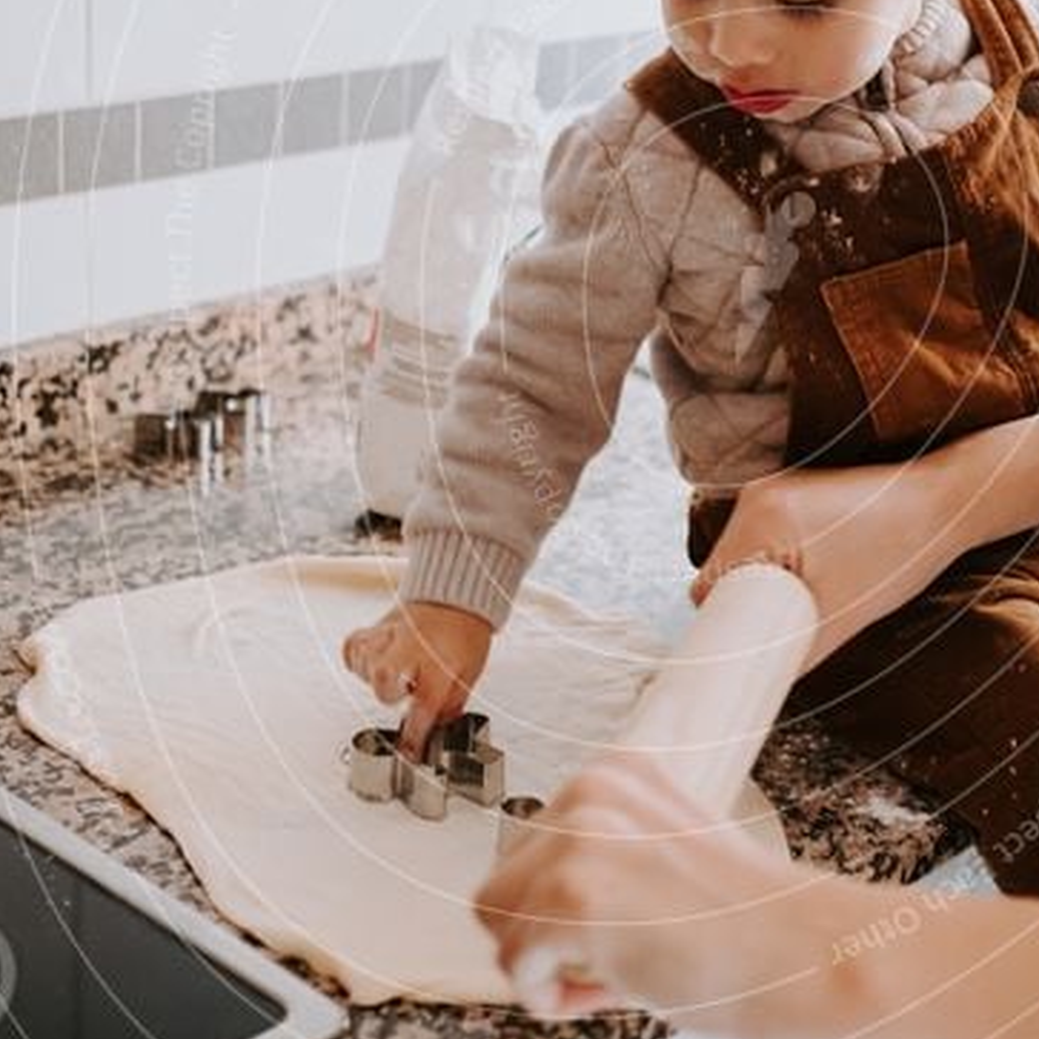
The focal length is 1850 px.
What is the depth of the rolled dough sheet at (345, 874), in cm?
52.6
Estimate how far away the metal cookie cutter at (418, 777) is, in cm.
51.2
